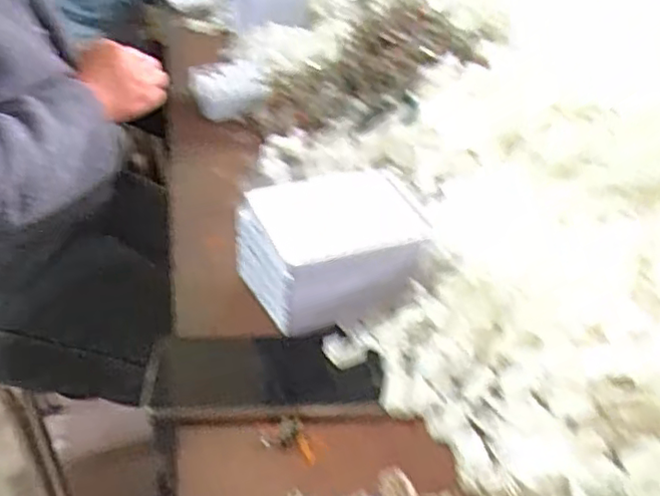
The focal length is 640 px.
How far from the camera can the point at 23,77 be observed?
721 mm

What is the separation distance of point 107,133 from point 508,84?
1.776 feet

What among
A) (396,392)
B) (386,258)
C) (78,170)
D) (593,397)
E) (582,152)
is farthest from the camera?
(78,170)

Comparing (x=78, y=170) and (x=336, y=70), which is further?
(x=336, y=70)

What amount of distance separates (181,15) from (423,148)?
0.932m

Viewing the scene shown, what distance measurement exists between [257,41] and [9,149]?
0.615 metres

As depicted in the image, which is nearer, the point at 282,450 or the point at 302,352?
the point at 282,450

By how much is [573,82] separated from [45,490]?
3.934ft

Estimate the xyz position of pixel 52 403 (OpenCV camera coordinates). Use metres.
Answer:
(-0.603, 0.337, 1.400)

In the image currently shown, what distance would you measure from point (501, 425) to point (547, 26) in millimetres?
830

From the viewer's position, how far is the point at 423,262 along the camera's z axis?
0.519 metres

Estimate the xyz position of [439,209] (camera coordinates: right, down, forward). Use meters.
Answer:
(0.110, -0.039, 0.644)

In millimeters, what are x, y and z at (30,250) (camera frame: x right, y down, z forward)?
(-365, 3, 784)

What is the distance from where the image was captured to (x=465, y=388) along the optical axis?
1.488 feet

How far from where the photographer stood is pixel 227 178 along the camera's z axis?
752 mm

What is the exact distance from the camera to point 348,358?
47.4 centimetres

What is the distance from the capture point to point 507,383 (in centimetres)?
44.7

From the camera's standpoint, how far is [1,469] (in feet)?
4.838

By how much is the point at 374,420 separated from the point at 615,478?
0.497 feet

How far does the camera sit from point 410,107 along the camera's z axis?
78.3cm

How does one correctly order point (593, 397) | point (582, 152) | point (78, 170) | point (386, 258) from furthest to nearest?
point (78, 170) > point (582, 152) > point (386, 258) > point (593, 397)

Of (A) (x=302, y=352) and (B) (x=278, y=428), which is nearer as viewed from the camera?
(B) (x=278, y=428)

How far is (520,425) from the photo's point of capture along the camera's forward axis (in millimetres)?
430
